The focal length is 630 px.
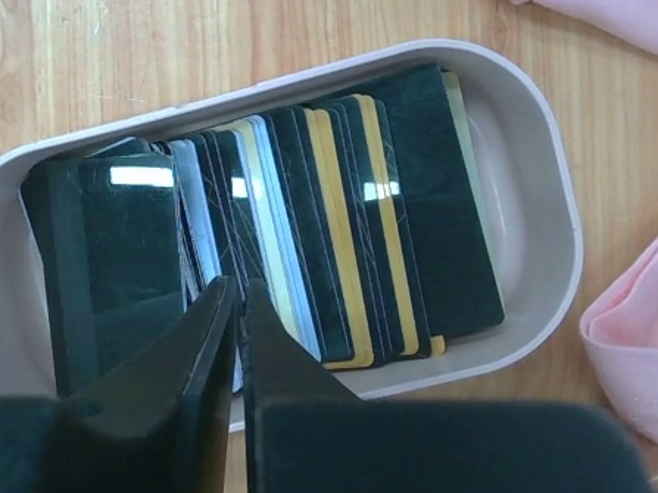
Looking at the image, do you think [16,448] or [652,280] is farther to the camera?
[652,280]

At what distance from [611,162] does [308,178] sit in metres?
0.113

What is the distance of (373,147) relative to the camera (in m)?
0.203

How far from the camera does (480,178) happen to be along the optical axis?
0.227 meters

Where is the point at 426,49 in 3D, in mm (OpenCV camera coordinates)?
(28, -58, 187)

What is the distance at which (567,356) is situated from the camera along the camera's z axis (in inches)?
9.65

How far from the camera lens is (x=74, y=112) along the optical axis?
22.2cm

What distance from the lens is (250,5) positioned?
0.729 ft

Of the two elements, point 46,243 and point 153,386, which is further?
point 46,243

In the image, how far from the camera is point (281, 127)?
20.2 centimetres

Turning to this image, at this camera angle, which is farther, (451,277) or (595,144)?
(595,144)

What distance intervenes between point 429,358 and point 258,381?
133 millimetres

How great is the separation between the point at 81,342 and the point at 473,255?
130 millimetres

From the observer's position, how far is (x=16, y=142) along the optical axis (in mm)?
221

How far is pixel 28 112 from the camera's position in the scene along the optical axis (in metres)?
0.220

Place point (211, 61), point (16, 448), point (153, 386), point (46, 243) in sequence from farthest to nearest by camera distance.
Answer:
1. point (211, 61)
2. point (46, 243)
3. point (153, 386)
4. point (16, 448)

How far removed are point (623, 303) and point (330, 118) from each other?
11.4 cm

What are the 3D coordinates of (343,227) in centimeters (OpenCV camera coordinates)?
(0.4, -0.6, 20.7)

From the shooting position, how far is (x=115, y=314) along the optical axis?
202 mm

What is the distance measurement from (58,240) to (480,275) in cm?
13.7

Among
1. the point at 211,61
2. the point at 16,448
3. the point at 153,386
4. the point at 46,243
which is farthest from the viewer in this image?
the point at 211,61

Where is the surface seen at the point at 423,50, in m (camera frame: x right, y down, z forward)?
(0.027, -0.058, 0.188)

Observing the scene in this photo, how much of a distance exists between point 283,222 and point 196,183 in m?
0.031
